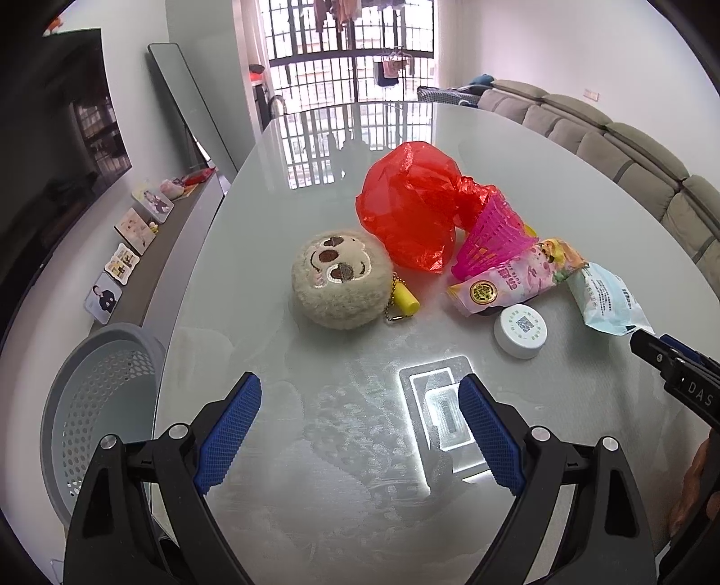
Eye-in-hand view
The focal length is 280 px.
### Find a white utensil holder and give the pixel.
I can't see the white utensil holder here.

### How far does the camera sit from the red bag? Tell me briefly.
From where the picture was taken, the red bag is about 0.162 m away.

